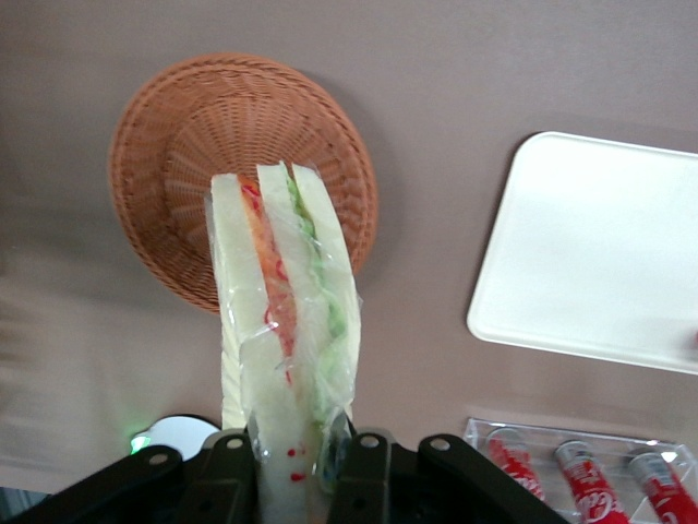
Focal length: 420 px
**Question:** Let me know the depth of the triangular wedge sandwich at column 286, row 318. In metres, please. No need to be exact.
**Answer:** 0.12 metres.

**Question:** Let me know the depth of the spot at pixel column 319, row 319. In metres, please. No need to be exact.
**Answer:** 0.13 metres.

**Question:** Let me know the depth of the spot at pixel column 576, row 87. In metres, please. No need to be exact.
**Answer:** 0.43 metres.

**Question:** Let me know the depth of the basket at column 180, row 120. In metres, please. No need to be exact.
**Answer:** 0.46 metres.

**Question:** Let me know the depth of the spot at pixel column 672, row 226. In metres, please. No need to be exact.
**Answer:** 0.48 metres.

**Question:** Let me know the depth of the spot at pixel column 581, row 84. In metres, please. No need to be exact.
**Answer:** 0.43 metres.

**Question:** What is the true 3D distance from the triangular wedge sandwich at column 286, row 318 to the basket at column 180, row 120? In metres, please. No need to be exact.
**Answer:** 0.42 metres.

